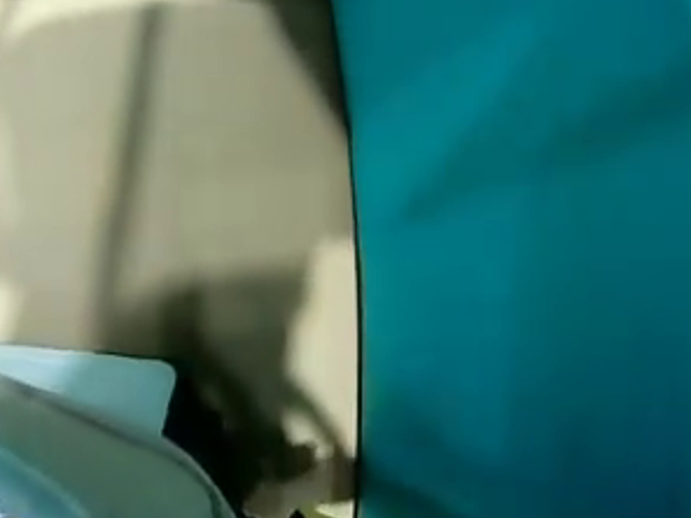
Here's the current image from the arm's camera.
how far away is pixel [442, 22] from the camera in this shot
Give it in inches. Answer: Approx. 4.8in
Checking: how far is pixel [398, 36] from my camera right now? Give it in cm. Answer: Approx. 14.6cm
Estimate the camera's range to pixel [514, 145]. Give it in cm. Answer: Approx. 10.2cm
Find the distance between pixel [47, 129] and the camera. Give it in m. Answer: Approx. 0.138m
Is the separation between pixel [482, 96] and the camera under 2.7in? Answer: No
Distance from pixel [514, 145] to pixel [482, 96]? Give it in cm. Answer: Approx. 1.7cm
